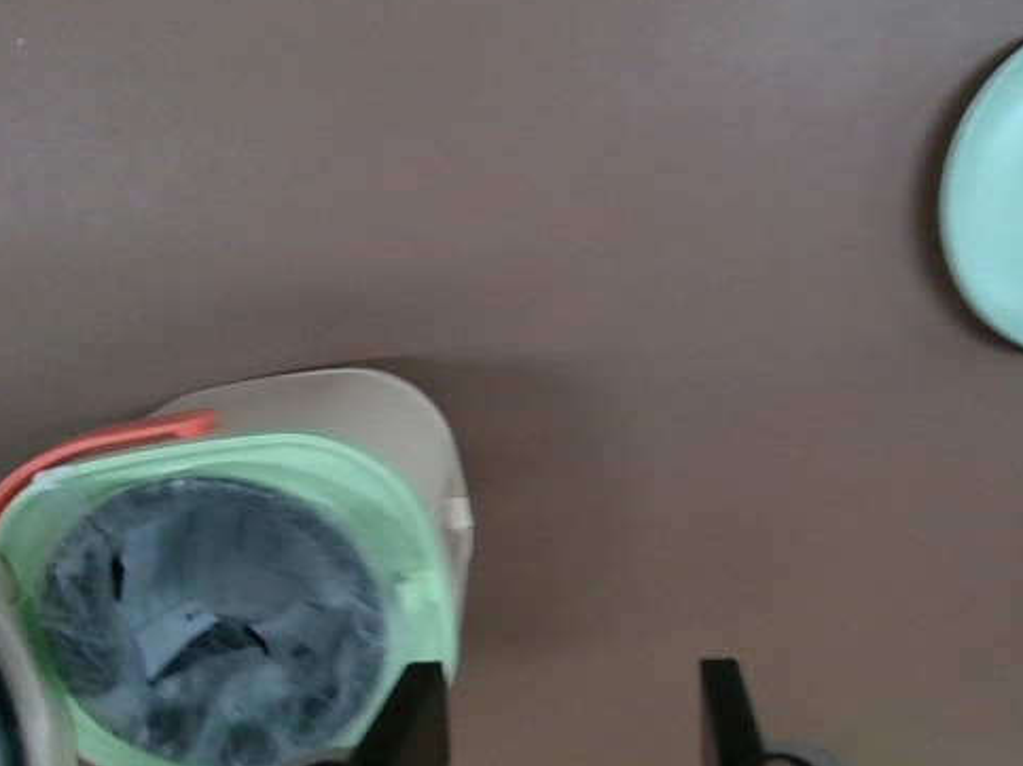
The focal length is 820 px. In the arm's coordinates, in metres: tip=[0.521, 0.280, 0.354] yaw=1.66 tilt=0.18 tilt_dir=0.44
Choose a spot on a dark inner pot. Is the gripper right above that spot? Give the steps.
Dark inner pot: at (214, 616)
Spot straight below the gripper: (579, 314)
Error right in the picture ~ -0.152 m
Error up in the picture ~ -0.086 m
Picture right, in the arm's axes = (cos(yaw), sin(yaw)) = (cos(1.66), sin(1.66)) = (-0.089, 0.996)
Picture up, in the arm's axes = (-sin(yaw), cos(yaw)) = (-0.996, -0.089)
Move = error right * picture right + error up * picture up = -0.152 * (-0.089, 0.996) + (-0.086) * (-0.996, -0.089) = (0.099, -0.144) m
Goal = tip + move = (0.521, 0.280) + (0.099, -0.144) = (0.620, 0.136) m
Length of the move = sqrt(0.099**2 + (-0.144)**2) = 0.175 m
Lined up (within 0.02 m)? 0.175 >= 0.02, so no
